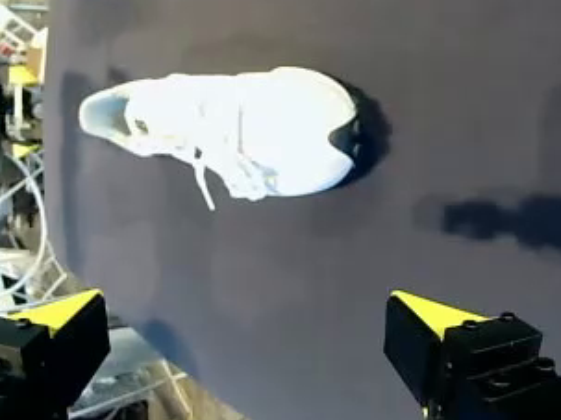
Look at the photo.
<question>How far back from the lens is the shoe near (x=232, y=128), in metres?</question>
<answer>It's about 0.277 m away.</answer>
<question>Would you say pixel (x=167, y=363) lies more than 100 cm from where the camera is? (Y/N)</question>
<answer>Y</answer>
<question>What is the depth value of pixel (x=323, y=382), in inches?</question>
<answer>That's 14.3 in.</answer>
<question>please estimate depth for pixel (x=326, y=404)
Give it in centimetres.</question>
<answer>The depth is 36.2 cm.</answer>
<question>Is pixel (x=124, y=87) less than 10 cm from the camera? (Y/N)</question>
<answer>N</answer>
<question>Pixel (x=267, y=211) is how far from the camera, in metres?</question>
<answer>Maybe 0.376 m.</answer>
